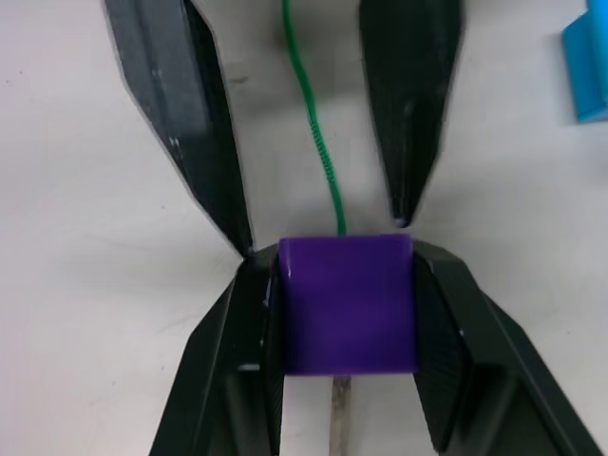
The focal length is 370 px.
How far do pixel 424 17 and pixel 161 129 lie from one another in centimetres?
5.3

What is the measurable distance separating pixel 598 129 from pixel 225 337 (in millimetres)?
119

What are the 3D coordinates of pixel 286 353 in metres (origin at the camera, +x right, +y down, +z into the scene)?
(-0.004, 0.026, 0.075)

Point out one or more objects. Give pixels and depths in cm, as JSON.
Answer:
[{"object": "blue cube", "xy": [585, 70], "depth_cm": 10.2}]

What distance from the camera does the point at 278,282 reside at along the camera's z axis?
0.076 meters

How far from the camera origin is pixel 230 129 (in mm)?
74

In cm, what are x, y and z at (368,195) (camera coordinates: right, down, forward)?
(1.8, -0.8, 10.4)

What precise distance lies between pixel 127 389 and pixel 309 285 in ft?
0.210

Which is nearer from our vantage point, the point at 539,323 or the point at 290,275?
the point at 290,275

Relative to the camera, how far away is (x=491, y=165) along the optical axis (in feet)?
0.340

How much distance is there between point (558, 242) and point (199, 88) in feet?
0.330

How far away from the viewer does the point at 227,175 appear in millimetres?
74

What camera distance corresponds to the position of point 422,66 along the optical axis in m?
0.071

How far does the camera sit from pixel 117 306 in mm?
104

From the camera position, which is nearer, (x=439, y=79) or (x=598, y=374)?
(x=439, y=79)

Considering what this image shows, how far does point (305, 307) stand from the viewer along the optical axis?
2.99 inches

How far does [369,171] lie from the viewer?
0.343 feet
